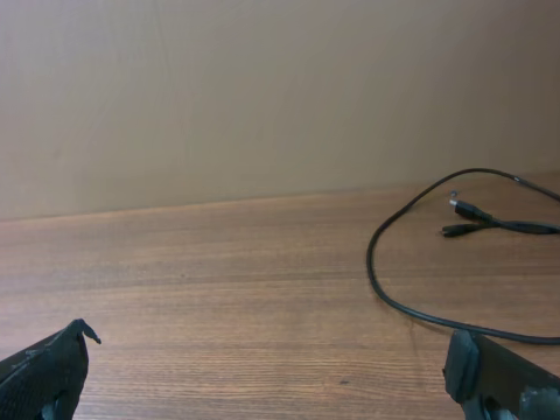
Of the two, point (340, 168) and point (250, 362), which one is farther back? point (340, 168)
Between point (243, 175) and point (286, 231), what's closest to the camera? point (286, 231)
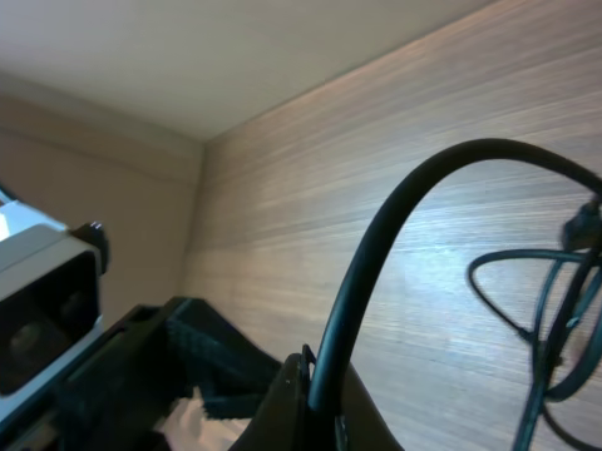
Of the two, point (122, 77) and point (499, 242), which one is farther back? point (122, 77)
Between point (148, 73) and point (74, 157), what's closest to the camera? point (148, 73)
